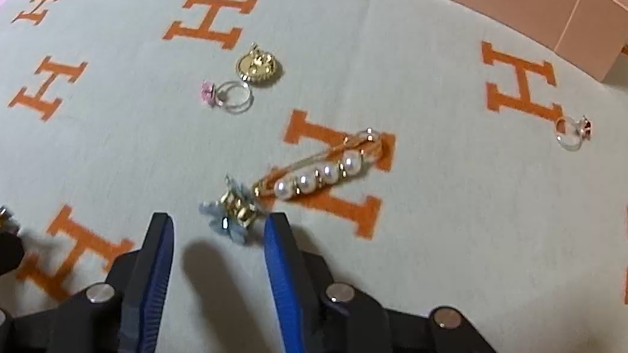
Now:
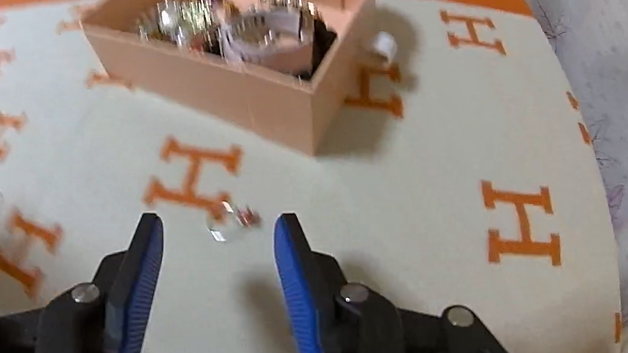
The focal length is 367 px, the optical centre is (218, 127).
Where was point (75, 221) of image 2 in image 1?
[407, 126]
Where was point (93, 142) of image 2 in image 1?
[386, 33]
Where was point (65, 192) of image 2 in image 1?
[373, 89]
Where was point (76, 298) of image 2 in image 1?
on the gripper
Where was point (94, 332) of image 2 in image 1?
on the gripper
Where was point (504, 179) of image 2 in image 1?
out of view
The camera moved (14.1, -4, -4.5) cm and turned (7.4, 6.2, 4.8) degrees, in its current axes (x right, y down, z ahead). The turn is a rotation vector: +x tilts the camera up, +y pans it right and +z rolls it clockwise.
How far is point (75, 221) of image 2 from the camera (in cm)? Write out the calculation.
Match in image 1: (407, 126)
Lens distortion: too large to triangulate
Depth by eye ≈ 18.8 cm
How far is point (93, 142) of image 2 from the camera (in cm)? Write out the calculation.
Match in image 1: (386, 33)
Lens distortion: too large to triangulate
Depth by eye ≈ 22.4 cm
